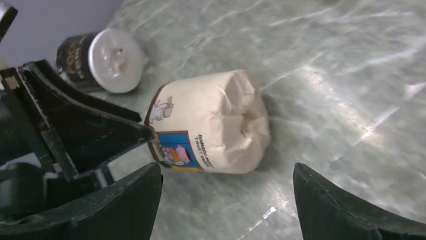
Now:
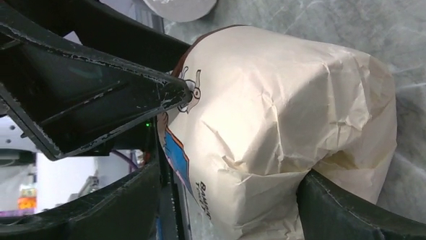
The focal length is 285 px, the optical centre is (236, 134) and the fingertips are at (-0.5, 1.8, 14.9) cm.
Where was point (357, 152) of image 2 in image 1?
[254, 110]
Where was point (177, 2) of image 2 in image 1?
[119, 79]
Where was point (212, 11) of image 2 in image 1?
[137, 87]
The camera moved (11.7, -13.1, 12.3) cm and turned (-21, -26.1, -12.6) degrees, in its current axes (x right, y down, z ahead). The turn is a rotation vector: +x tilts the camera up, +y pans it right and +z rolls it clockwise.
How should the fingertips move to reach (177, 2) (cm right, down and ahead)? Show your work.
Match in image 1: (119, 79)
Lens distortion: small
With the camera's turn undone = (119, 79) rotated by (21, 26.1, 12.6) degrees = (276, -49)
Disparity in x = 276 - 177 = 99 px
Pixels from centre = 276 - 236 = 40 px
Depth = (focal length × move right - pixels from centre × move ahead) / disparity = (285 × 11.7 - 40 × 12.3) / 99 = (3334.5 - 492) / 99 = 2842.5 / 99 = 28.7 cm
Right of the camera = (x - centre x) × depth / focal length = (177 - 236) × 28.7 / 285 = -5.9 cm
Down from the camera = (y - centre y) × depth / focal length = (2 - 134) × 28.7 / 285 = -13.3 cm
From the fingertips = (right, down, depth) - fingertips = (-5.9, -13.3, 28.7) - (-0.5, 1.8, 14.9) = (-5.4, -15.1, 13.8) cm
Between the fingers? no
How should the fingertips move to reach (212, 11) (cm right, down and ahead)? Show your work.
Match in image 1: (137, 87)
Lens distortion: small
With the camera's turn undone = (137, 87) rotated by (21, 26.1, 12.6) degrees = (293, -38)
Disparity in x = 293 - 212 = 81 px
Pixels from centre = 293 - 236 = 57 px
Depth = (focal length × move right - pixels from centre × move ahead) / disparity = (285 × 11.7 - 57 × 12.3) / 81 = (3334.5 - 701.1) / 81 = 2633.4 / 81 = 32.5 cm
Right of the camera = (x - centre x) × depth / focal length = (212 - 236) × 32.5 / 285 = -2.7 cm
Down from the camera = (y - centre y) × depth / focal length = (11 - 134) × 32.5 / 285 = -14.0 cm
From the fingertips = (right, down, depth) - fingertips = (-2.7, -14.0, 32.5) - (-0.5, 1.8, 14.9) = (-2.2, -15.8, 17.6) cm
Between the fingers? no
